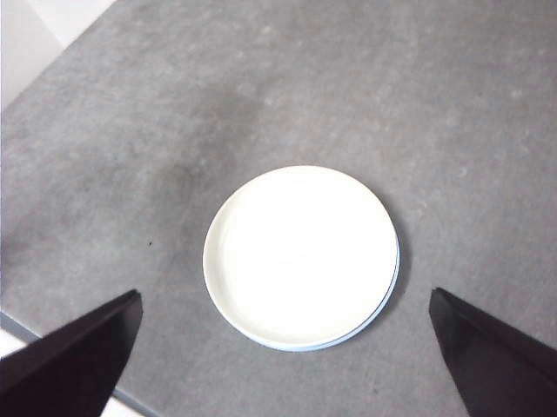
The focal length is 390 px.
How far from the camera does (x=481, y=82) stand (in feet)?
1.679

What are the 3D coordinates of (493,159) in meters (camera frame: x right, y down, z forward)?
(0.237, -0.055, 0.449)

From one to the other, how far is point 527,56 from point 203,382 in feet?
1.846

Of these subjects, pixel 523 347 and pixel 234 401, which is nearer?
pixel 523 347

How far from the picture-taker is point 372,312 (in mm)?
372

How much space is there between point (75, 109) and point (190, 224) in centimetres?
36.7

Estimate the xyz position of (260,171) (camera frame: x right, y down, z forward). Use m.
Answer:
(-0.033, -0.047, 0.518)

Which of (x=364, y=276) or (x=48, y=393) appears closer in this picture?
(x=48, y=393)

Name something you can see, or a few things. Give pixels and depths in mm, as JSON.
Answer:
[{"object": "blue plate", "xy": [392, 277], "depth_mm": 385}, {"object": "white plate", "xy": [300, 257], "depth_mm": 433}]

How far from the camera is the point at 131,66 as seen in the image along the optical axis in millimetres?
721

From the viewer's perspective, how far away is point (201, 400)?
15.08 inches

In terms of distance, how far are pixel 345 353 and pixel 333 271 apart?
0.274 ft

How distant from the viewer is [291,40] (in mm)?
654

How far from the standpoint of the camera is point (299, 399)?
36.5cm

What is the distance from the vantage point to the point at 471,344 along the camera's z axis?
9.8 centimetres

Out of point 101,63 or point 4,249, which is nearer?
point 4,249

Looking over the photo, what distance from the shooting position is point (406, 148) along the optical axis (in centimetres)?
48.5

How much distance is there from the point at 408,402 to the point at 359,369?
1.91 inches
